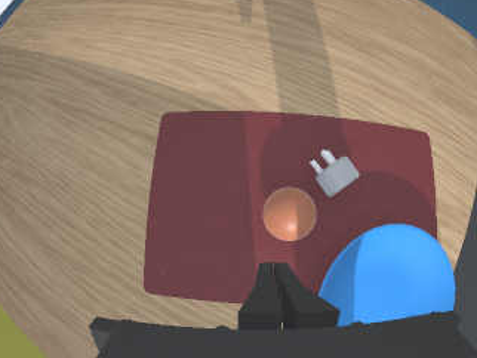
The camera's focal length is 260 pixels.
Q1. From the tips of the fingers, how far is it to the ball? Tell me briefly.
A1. Approximately 4.9 in.

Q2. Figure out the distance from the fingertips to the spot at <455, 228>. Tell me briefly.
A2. 12.8 in in a straight line.

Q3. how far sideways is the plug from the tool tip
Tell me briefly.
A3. Best guess: 3.1 in to the right.

